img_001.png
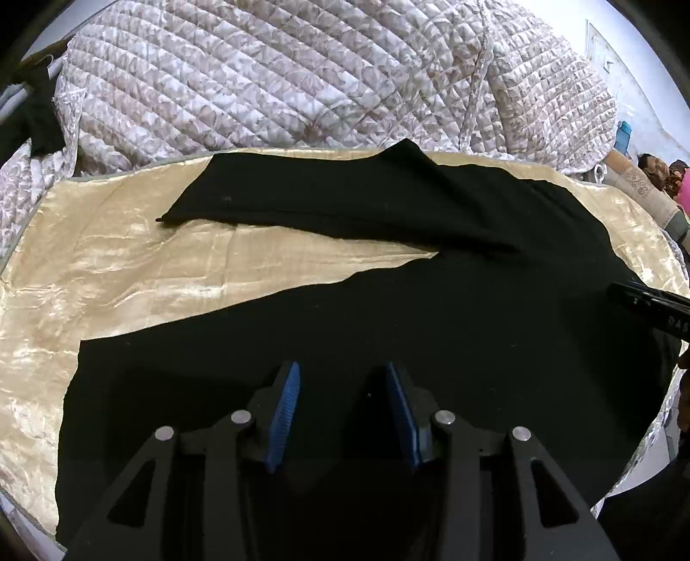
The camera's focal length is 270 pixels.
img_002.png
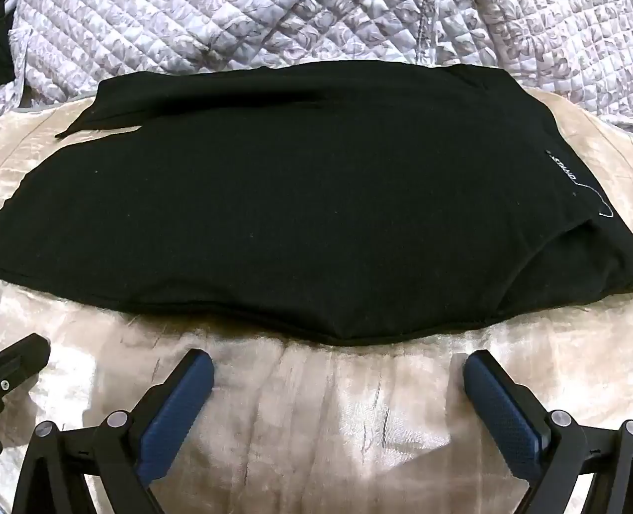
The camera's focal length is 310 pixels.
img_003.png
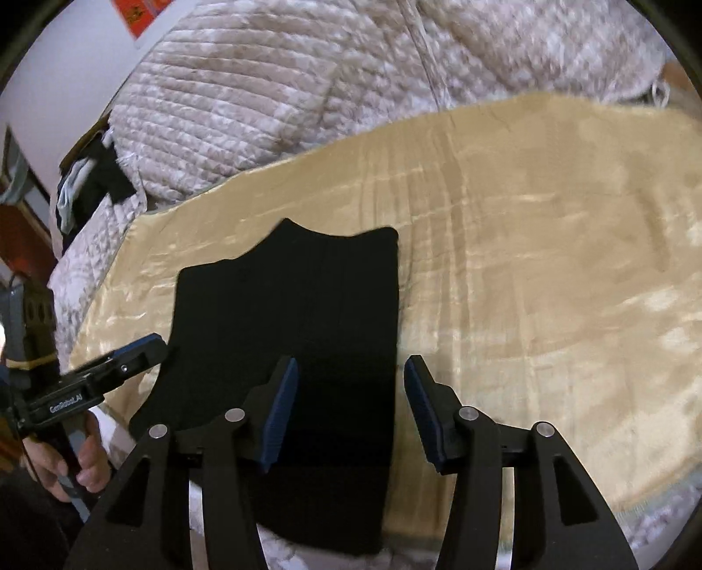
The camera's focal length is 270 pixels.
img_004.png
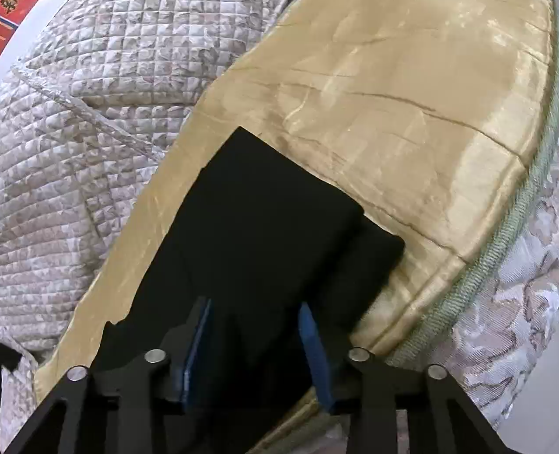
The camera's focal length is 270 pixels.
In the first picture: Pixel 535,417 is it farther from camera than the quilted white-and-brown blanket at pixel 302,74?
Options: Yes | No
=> No
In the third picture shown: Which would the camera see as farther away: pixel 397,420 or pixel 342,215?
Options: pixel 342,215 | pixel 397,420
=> pixel 342,215
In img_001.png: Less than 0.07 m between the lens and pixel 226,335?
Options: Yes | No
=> No
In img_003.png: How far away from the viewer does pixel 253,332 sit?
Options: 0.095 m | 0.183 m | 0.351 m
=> 0.183 m
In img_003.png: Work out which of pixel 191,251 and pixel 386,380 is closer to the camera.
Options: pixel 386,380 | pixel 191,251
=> pixel 386,380
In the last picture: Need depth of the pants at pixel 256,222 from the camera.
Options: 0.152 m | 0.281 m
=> 0.152 m
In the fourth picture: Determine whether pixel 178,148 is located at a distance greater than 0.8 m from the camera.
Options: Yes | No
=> No
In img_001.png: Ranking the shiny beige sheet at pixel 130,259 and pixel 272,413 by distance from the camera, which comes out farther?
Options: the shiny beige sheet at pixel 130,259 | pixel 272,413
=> the shiny beige sheet at pixel 130,259
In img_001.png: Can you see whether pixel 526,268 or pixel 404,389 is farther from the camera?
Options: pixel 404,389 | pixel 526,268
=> pixel 526,268
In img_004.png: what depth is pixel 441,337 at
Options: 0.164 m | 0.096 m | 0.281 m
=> 0.096 m
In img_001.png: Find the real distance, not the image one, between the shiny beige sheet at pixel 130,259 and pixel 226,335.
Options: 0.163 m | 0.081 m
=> 0.163 m
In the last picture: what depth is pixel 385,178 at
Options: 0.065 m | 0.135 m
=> 0.135 m
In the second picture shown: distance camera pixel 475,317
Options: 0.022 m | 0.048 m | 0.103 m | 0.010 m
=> 0.103 m
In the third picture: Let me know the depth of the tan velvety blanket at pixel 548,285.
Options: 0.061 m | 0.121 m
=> 0.121 m
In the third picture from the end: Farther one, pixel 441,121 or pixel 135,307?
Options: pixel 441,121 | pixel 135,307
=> pixel 441,121
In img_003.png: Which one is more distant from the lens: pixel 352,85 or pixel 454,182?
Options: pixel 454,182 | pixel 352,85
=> pixel 352,85
